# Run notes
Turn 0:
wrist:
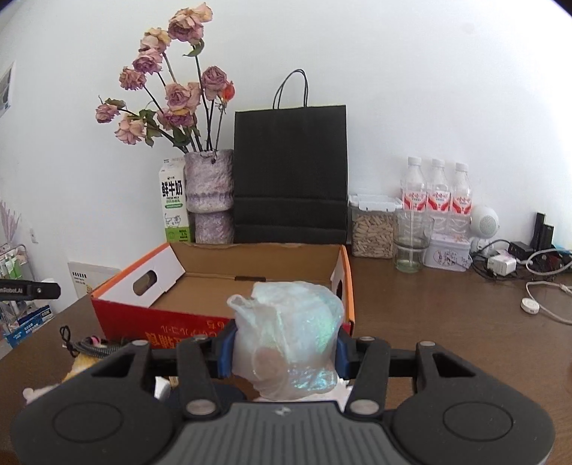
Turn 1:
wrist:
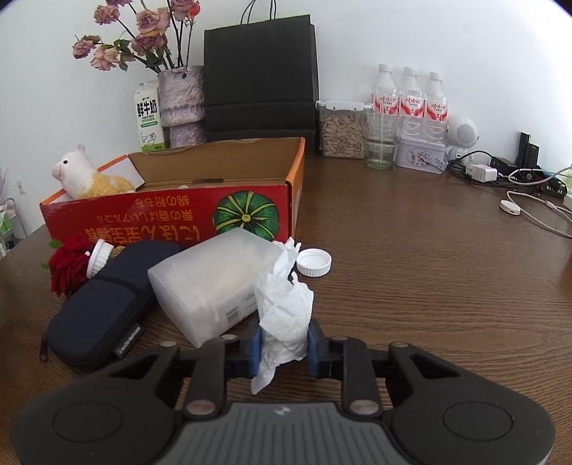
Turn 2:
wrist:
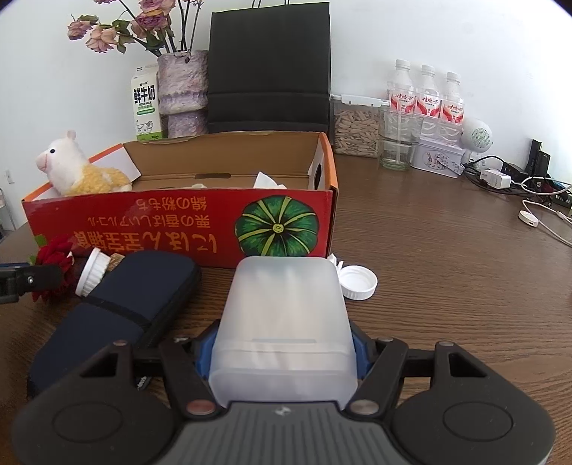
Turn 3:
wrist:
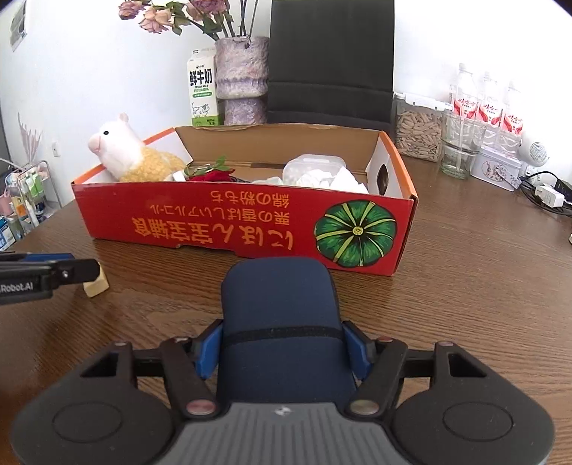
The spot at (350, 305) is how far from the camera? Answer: 0.191 m
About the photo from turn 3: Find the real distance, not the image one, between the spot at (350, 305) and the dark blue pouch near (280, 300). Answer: 0.087 m
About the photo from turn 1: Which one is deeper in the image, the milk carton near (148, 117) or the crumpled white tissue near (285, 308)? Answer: the milk carton
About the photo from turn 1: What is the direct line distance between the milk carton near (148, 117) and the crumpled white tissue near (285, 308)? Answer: 0.728 m
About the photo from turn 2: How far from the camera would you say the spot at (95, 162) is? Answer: 0.331 m
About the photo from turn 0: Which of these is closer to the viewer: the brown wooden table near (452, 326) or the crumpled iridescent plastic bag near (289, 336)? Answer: the crumpled iridescent plastic bag
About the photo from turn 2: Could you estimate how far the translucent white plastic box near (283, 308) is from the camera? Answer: 0.118 m
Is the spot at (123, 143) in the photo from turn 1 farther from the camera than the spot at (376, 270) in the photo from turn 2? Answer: yes
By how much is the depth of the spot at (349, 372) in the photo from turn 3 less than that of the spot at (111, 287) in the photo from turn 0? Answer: 0.233 m
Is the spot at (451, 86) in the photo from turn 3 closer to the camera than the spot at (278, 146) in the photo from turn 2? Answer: no
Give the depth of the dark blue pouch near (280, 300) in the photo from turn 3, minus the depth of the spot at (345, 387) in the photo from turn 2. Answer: 0.034 m
